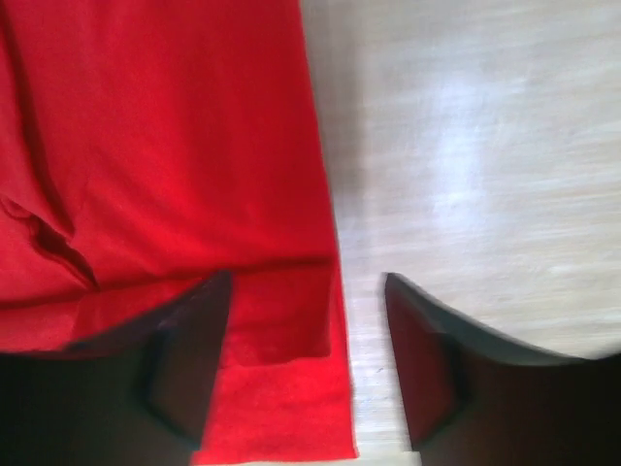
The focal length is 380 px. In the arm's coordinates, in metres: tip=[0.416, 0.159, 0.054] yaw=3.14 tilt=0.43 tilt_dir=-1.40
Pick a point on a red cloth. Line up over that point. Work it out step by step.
Red cloth: at (160, 154)
Where the gripper would land: (311, 242)
Offset right in the image ≈ -0.064 m
Offset up in the image ≈ 0.041 m
Image right, in the arm's axes = (cos(yaw), sin(yaw)) = (cos(3.14), sin(3.14)) = (-1.000, 0.002)
Image up, in the arm's axes = (-sin(yaw), cos(yaw)) = (-0.002, -1.000)
Move = offset right · image right + offset up · image up = -0.064 · (-1.000, 0.002) + 0.041 · (-0.002, -1.000) = (0.064, -0.041) m
New position = tip + move = (0.416, 0.159) + (0.064, -0.041) = (0.480, 0.118) m
Distance to move = √(0.064² + (-0.041)²) = 0.076 m
Lined up before moving (within 0.02 m)? 0.076 ≥ 0.02, so no
